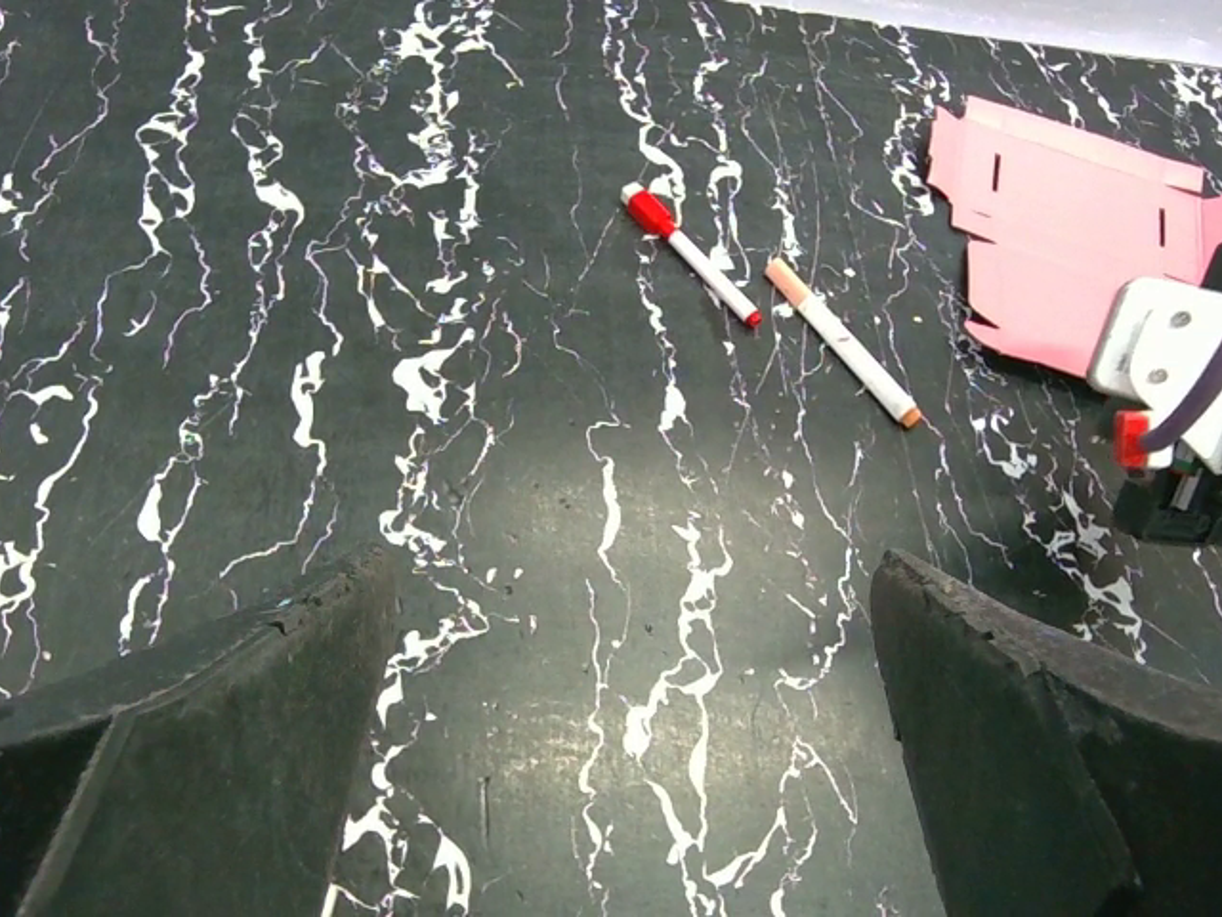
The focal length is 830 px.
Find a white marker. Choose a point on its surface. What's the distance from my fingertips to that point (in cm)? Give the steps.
Where the fingertips would meet: pixel (630, 565), depth: about 14.9 cm
White marker: pixel (808, 304), depth: about 46.4 cm
Forward = object depth - fingertip depth = 46.4 - 14.9 = 31.5 cm
Right of the fingertips: about 9.5 cm
Down from the fingertips: about -10.9 cm
Total distance = sqrt(forward^2 + right^2 + down^2) = sqrt(31.5^2 + 9.5^2 + (-10.9)^2) = 34.7 cm
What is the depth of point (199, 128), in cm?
45.2
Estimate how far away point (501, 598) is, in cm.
36.0
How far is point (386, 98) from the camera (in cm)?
49.0
